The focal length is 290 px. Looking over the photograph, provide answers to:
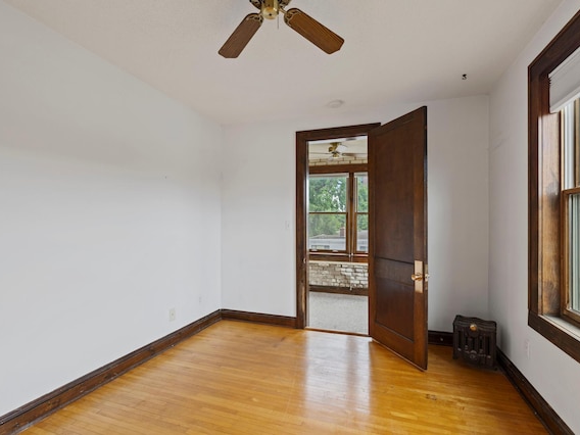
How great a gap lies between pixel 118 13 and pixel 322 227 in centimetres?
478

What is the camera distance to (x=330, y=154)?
5.51 metres

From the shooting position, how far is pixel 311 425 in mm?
1842

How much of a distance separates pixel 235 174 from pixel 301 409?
281 centimetres

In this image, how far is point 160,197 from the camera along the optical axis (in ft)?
9.69

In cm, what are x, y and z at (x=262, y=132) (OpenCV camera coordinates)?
(-35, -111, 376)

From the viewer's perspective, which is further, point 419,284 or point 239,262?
point 239,262

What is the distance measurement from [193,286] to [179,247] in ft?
1.73

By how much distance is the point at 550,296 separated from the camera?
186 cm

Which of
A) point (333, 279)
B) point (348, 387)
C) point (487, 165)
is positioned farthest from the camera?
point (333, 279)

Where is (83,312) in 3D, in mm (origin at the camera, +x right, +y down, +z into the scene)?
(-1544, 715, 2205)

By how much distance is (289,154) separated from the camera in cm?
363

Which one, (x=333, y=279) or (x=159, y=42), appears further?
(x=333, y=279)

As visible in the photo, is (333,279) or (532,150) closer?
(532,150)

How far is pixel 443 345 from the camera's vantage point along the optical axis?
2999 millimetres

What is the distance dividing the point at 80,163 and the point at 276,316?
2.60m

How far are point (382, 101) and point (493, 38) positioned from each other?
3.95ft

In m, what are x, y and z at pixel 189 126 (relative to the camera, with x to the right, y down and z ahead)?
(-1.15, -1.05, 3.35)

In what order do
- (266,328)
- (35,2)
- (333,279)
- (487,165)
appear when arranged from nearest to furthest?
(35,2) < (487,165) < (266,328) < (333,279)

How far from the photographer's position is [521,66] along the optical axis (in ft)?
7.04

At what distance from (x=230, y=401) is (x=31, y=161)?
6.92 ft

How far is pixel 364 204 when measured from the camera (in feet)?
18.8

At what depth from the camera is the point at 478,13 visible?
5.72 feet
